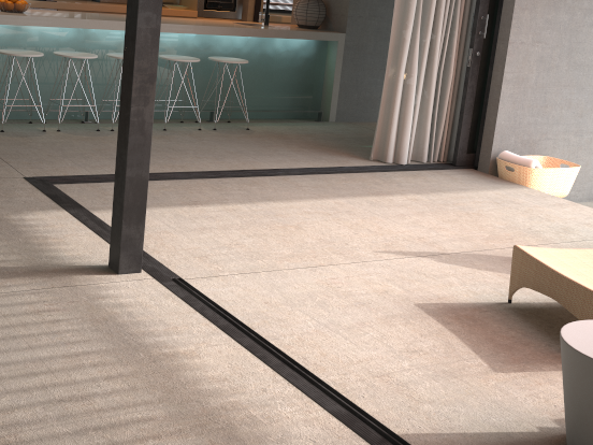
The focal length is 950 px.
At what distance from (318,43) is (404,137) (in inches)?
83.4

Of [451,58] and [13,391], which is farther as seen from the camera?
[451,58]

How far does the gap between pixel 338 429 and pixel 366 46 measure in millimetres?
6857

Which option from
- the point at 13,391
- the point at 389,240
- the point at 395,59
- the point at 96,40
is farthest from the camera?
the point at 96,40

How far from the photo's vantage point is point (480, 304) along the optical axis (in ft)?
15.7

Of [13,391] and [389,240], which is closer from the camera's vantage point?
[13,391]

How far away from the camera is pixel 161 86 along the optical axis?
8665 millimetres

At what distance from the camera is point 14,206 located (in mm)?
5406

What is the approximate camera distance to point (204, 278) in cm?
465

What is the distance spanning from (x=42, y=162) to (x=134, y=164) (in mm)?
2394

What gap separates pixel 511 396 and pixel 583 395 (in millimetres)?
551

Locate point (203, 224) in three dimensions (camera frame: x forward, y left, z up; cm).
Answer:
(559, 55, -1)

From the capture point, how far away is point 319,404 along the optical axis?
344 centimetres

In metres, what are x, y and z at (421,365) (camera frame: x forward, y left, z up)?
(3.95, -0.50, -0.58)

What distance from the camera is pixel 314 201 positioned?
6.42m

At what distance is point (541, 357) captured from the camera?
420 cm

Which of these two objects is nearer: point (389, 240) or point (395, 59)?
point (389, 240)

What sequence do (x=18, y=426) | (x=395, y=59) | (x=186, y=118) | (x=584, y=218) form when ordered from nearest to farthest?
(x=18, y=426) < (x=584, y=218) < (x=395, y=59) < (x=186, y=118)

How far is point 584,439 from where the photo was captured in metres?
3.30

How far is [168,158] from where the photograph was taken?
281 inches

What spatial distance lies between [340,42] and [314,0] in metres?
0.51

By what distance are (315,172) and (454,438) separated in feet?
13.3

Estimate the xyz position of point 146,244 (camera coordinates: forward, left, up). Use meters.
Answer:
(5.08, 0.81, -0.12)
